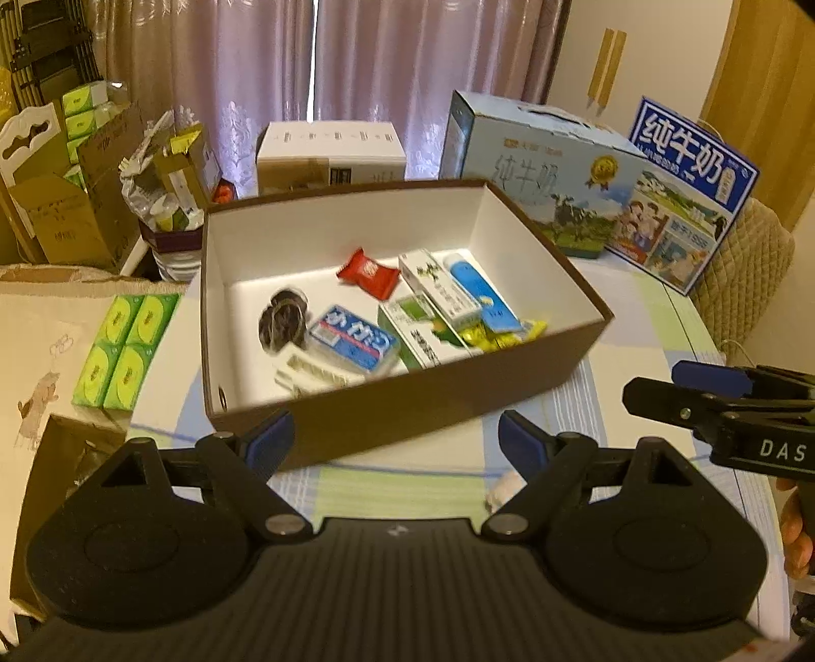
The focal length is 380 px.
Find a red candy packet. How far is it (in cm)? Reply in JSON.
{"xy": [377, 279], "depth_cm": 44.8}
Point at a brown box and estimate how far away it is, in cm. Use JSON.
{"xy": [267, 244], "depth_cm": 41.6}
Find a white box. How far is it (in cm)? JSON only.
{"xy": [298, 155], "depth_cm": 41.2}
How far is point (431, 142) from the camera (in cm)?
136.1
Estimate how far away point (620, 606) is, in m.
0.035
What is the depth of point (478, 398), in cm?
32.4
